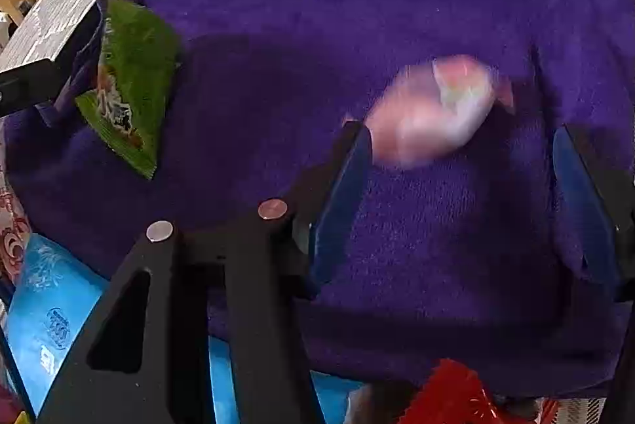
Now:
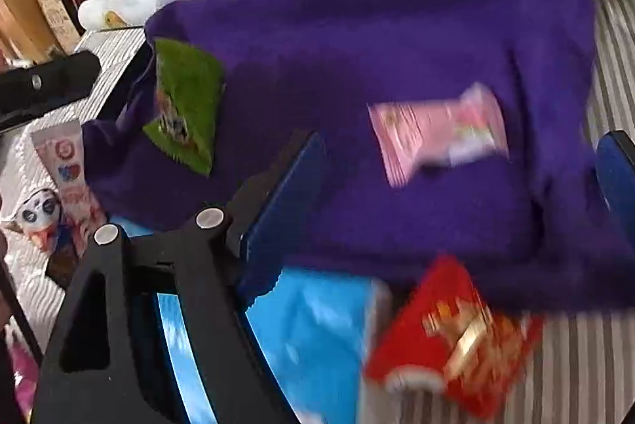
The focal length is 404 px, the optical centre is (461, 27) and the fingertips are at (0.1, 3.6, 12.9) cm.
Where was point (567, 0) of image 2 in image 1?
out of view
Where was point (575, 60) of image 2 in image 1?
[617, 66]
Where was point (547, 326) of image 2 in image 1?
[563, 413]
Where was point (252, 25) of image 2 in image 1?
out of view
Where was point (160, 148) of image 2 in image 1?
[102, 138]
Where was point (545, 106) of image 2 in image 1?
[575, 121]
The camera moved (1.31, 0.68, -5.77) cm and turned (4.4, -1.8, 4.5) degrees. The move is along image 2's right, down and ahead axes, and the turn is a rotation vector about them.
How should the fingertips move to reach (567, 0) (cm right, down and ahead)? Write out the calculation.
In image 1: out of view, so can't triangulate
Depth by eye ≈ 26.1 cm
Right of the camera ≈ 7.0 cm
Down from the camera ≈ -1.8 cm
Offset = (right, down, depth) - fingertips = (7.0, -1.8, 26.1) - (0.1, 3.6, 12.9) = (6.9, -5.4, 13.2) cm
Between the fingers? no
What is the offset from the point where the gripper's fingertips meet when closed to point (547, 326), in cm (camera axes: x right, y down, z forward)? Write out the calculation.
In image 1: (563, 413)
Lens distortion: too large to triangulate
Depth by eye ≈ 14.0 cm
Right of the camera ≈ 3.8 cm
Down from the camera ≈ 13.2 cm
Offset = (right, down, depth) - fingertips = (3.8, 13.2, 14.0) - (0.1, 3.6, 12.9) = (3.7, 9.6, 1.1) cm
Between the fingers? no
